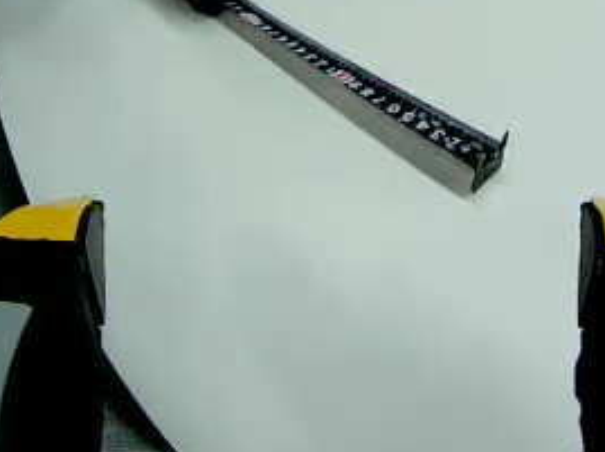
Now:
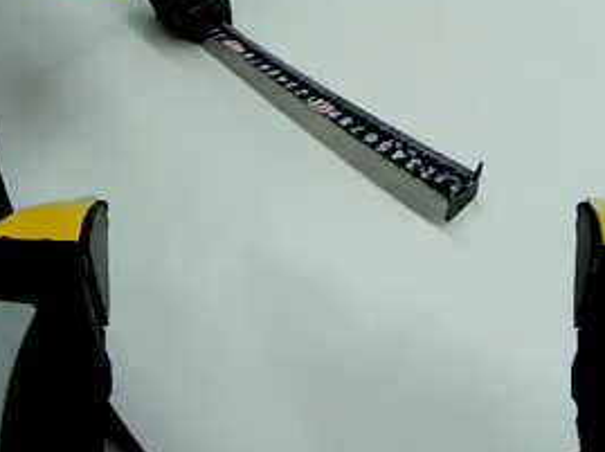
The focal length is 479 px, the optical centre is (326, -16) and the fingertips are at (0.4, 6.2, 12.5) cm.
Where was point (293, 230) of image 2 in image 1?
[314, 203]
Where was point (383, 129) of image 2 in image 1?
[406, 99]
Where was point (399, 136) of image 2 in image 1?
[422, 106]
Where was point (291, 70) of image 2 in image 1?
[309, 41]
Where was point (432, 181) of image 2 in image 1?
[457, 151]
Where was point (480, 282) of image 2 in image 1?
[504, 254]
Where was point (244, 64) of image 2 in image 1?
[261, 36]
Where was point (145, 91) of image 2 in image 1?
[161, 63]
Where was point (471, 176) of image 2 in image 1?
[496, 146]
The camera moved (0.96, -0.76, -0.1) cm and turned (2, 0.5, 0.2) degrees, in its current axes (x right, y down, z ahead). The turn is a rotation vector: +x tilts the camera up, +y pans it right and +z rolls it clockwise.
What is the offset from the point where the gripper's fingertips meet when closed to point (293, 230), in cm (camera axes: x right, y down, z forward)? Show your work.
Same point in image 1: (314, 203)
Lens distortion: too large to triangulate
Depth ~ 21.2 cm
Right of the camera ~ -1.6 cm
Down from the camera ~ 12.1 cm
From the fingertips = (right, down, depth) - fingertips = (-1.6, 12.1, 21.2) - (0.4, 6.2, 12.5) = (-2.0, 5.9, 8.7) cm
Between the fingers? no
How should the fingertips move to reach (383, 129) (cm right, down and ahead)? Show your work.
Same point in image 1: (406, 99)
Lens distortion: small
Without the rotation = (406, 99) rotated by (-2, -0.5, -0.2) degrees = (403, 116)
Disparity in x = 403 - 383 = 20 px
Pixels from centre = 403 - 326 = 77 px
Depth = (focal length * move right - pixels from centre * move ahead) / disparity = (479 * 0.96 - 77 * (-0.1)) / 20 = (459.84 - (-7.7)) / 20 = 467.54 / 20 = 23.4 cm
Right of the camera ~ 2.9 cm
Down from the camera ~ 7.4 cm
From the fingertips = (right, down, depth) - fingertips = (2.9, 7.4, 23.4) - (0.4, 6.2, 12.5) = (2.5, 1.2, 10.9) cm
Between the fingers? no
